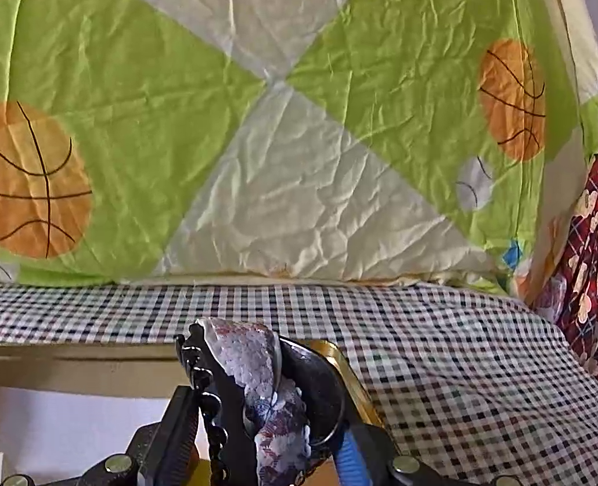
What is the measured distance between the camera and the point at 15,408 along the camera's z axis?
16.0 cm

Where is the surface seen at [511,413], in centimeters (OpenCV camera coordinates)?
(17.5, 12.5, 22.5)

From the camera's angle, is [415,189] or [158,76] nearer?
[158,76]

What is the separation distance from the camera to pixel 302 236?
14.18 inches

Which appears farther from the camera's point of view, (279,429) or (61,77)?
(61,77)

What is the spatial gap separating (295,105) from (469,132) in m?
0.209

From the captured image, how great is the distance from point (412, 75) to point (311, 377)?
0.339m

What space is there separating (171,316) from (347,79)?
0.918ft

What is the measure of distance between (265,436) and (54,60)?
0.334 m

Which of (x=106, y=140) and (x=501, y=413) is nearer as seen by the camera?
(x=501, y=413)

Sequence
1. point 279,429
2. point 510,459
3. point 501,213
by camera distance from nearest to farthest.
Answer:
point 279,429
point 510,459
point 501,213

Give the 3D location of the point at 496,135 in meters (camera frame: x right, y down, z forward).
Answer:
(0.243, -0.140, 0.380)

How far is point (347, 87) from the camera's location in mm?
321

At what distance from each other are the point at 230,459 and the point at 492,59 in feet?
1.549

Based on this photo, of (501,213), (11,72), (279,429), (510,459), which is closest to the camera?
(279,429)

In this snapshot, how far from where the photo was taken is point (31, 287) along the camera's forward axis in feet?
1.056

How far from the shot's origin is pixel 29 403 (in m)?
0.167

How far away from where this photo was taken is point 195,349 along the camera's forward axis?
113mm

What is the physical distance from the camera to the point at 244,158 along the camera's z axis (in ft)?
1.043

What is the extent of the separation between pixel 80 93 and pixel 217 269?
0.727 ft

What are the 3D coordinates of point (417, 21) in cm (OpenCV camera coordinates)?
(13.0, -24.2, 31.5)

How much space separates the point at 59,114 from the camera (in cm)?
25.1

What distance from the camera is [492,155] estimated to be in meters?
0.388
